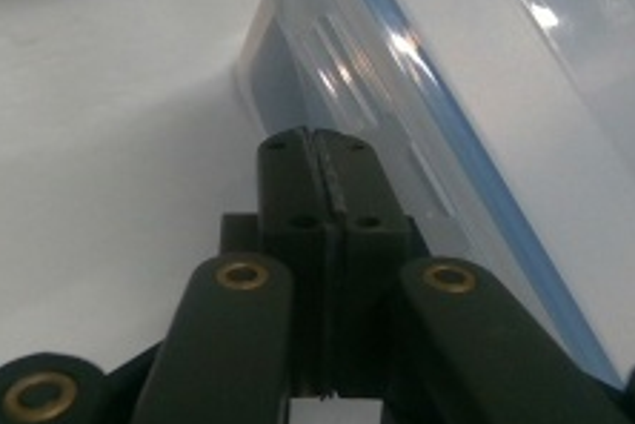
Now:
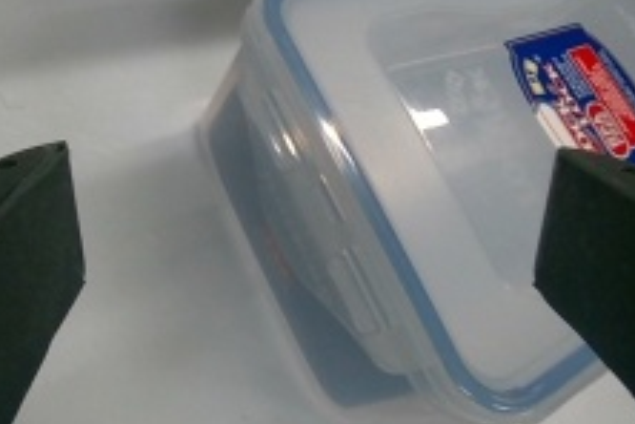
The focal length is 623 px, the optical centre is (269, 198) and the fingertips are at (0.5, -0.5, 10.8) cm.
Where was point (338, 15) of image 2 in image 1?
out of view
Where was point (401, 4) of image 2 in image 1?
out of view
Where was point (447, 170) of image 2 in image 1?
[604, 112]
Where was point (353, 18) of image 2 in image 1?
out of view
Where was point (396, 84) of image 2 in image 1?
out of view
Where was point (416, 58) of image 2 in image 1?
out of view
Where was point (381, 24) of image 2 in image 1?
out of view
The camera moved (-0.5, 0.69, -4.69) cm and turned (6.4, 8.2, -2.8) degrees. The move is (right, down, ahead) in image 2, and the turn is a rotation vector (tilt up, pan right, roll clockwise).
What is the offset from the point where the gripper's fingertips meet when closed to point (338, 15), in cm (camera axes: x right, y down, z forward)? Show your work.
Match in image 1: out of view, so can't triangulate
Estimated depth ~ 15.6 cm
Right of the camera = (x - centre x) * depth / focal length = (338 - 269) * 15.6 / 623 = 1.7 cm
Down from the camera = (y - centre y) * depth / focal length = (15 - 198) * 15.6 / 623 = -4.6 cm
Offset = (right, down, depth) - fingertips = (1.7, -4.6, 15.6) - (0.5, -0.5, 10.8) = (1.2, -4.1, 4.8) cm
Between the fingers? no
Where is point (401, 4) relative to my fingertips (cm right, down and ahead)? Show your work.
Match in image 1: out of view, so can't triangulate
Estimated depth ~ 16.8 cm
Right of the camera = (x - centre x) * depth / focal length = (401 - 269) * 16.8 / 623 = 3.6 cm
Down from the camera = (y - centre y) * depth / focal length = (4 - 198) * 16.8 / 623 = -5.2 cm
Offset = (right, down, depth) - fingertips = (3.6, -5.2, 16.8) - (0.5, -0.5, 10.8) = (3.1, -4.7, 6.0) cm
Between the fingers? no
